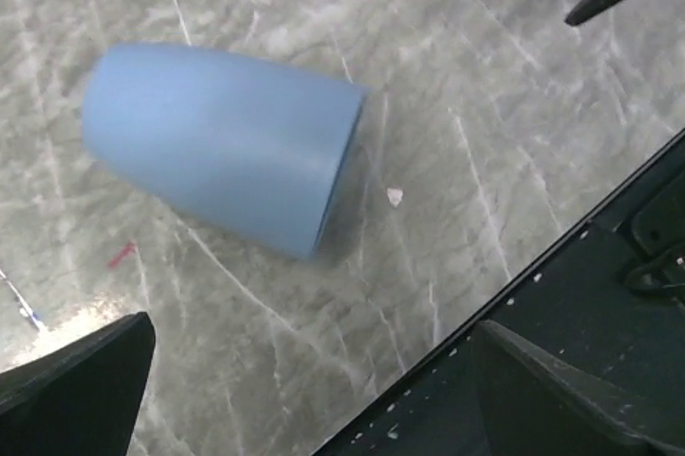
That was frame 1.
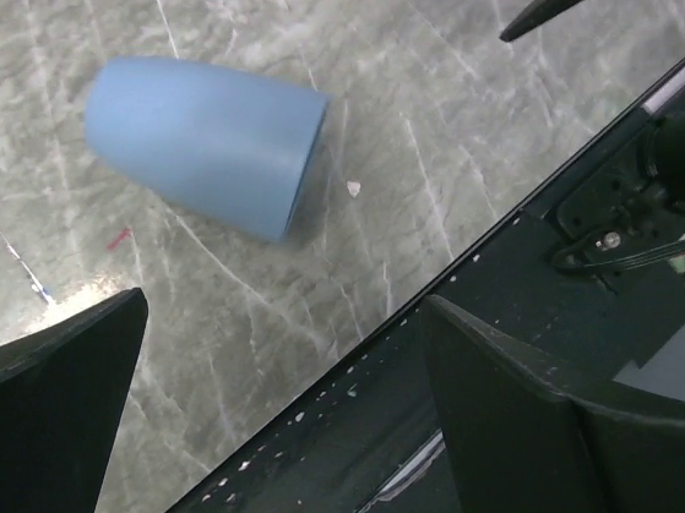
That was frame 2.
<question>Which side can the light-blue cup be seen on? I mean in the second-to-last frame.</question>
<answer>left</answer>
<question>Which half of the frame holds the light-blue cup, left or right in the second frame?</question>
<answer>left</answer>
